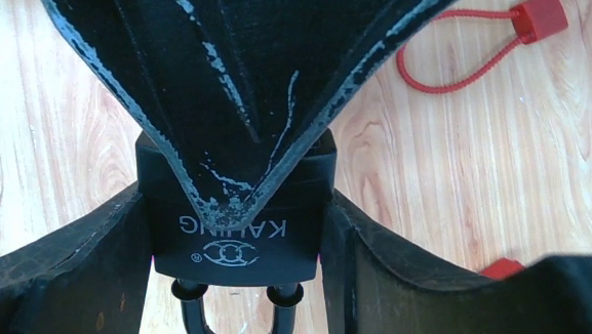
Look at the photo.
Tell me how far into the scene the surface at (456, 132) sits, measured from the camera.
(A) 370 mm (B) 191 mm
A
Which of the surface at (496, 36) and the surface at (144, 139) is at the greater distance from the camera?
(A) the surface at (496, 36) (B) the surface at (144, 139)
A
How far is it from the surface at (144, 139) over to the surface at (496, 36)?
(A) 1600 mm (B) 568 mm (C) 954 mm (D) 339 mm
D
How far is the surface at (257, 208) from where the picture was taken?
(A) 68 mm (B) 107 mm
B
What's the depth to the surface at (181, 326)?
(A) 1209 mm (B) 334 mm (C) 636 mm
B
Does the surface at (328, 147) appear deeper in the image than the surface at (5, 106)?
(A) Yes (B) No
B
